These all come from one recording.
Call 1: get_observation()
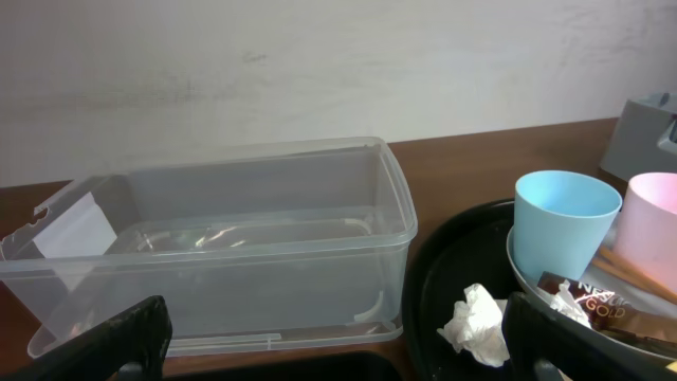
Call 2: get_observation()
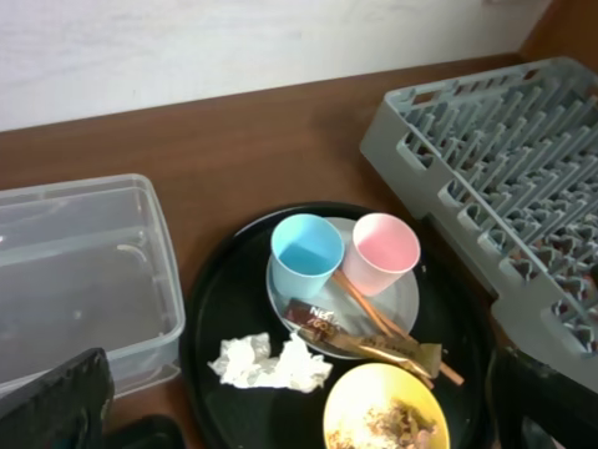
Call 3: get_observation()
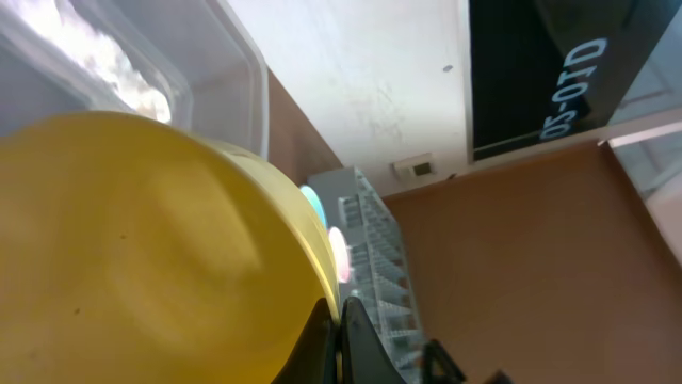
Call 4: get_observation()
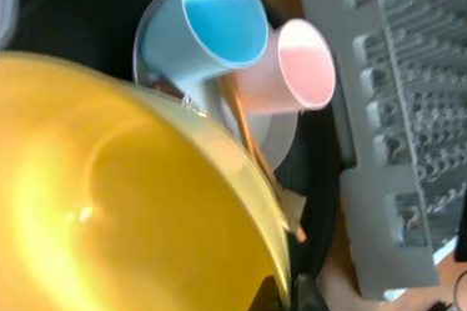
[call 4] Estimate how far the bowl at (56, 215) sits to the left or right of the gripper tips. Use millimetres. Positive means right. -75
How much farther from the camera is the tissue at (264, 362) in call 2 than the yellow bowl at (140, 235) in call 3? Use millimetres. 270
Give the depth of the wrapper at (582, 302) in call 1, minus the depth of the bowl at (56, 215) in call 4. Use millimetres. 135
